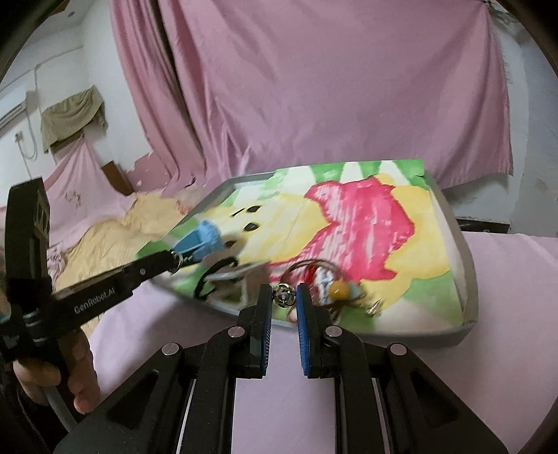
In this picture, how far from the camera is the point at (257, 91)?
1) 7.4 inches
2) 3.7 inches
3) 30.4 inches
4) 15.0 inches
3) 30.4 inches

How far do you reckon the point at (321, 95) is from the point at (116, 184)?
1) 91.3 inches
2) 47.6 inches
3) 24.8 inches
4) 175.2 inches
1) 91.3 inches

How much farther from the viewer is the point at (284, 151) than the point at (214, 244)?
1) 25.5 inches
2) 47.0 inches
1) 25.5 inches

